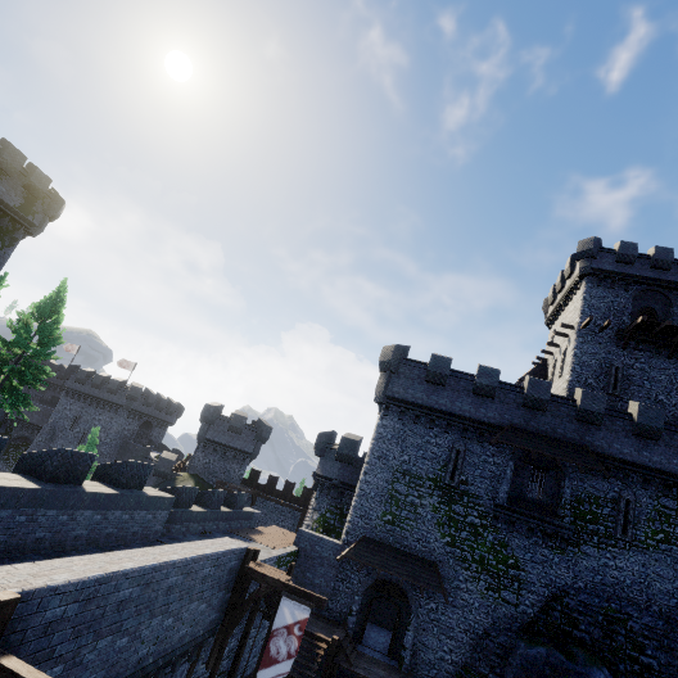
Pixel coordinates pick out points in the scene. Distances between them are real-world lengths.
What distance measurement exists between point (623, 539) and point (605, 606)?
11.6ft

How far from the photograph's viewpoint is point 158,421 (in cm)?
5749

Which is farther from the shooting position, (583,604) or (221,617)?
(583,604)

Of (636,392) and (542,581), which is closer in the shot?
(542,581)

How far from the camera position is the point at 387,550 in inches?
902

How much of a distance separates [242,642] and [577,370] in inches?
1105

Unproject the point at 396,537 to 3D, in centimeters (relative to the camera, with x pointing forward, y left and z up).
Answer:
(2327, -337, -1167)

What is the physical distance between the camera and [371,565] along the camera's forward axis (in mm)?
22185

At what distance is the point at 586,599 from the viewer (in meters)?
20.3

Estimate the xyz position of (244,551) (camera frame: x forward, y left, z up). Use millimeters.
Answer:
(14726, 3433, -7843)

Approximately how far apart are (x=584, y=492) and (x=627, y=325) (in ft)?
50.1

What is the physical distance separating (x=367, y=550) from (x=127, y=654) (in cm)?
1577

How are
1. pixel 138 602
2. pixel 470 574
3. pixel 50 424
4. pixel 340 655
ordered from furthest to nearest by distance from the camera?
pixel 50 424 > pixel 470 574 > pixel 340 655 > pixel 138 602

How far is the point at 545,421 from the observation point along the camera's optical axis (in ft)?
78.5

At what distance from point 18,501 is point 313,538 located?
17.2 metres

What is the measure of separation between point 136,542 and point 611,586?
23089 mm

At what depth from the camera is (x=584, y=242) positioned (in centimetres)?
3400

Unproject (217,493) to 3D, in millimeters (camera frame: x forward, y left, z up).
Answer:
(20748, 6164, -7993)

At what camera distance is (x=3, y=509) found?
9749 mm

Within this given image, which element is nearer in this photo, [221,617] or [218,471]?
[221,617]

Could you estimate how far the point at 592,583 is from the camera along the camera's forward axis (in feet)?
67.8

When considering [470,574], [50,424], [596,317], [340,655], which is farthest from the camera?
[50,424]

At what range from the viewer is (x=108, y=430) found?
1996 inches
